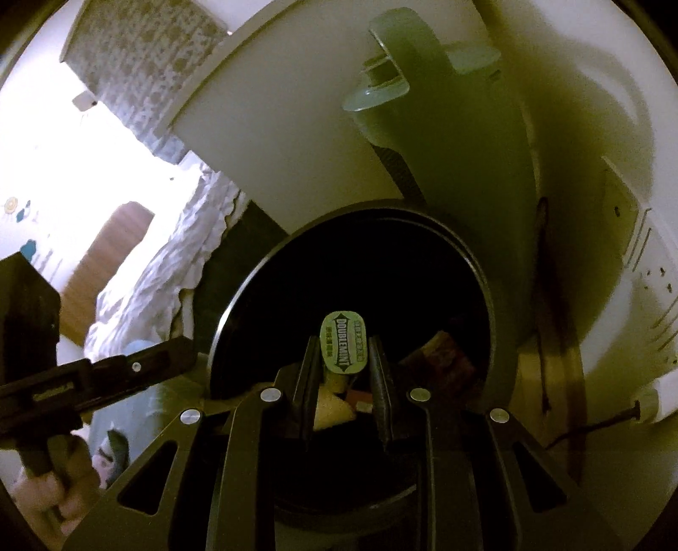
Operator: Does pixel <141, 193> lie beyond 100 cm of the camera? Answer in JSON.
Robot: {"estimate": true}
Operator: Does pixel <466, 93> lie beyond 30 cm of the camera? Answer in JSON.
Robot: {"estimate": false}
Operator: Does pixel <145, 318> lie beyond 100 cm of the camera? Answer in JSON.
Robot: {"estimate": false}
